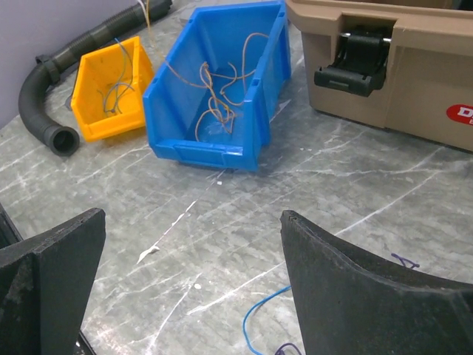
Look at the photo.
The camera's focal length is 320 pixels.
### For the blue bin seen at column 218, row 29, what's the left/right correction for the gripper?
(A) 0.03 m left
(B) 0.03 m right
(B)

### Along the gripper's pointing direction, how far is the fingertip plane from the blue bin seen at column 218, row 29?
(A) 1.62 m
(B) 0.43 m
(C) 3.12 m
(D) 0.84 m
(B)

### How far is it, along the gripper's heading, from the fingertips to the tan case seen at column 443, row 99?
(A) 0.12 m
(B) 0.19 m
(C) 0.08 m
(B)

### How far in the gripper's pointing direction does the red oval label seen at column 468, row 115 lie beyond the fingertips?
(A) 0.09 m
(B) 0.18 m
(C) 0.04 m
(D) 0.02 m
(B)

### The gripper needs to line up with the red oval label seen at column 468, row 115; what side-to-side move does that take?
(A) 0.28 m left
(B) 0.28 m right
(B)

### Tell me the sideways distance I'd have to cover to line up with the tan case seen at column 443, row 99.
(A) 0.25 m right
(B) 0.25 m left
(A)

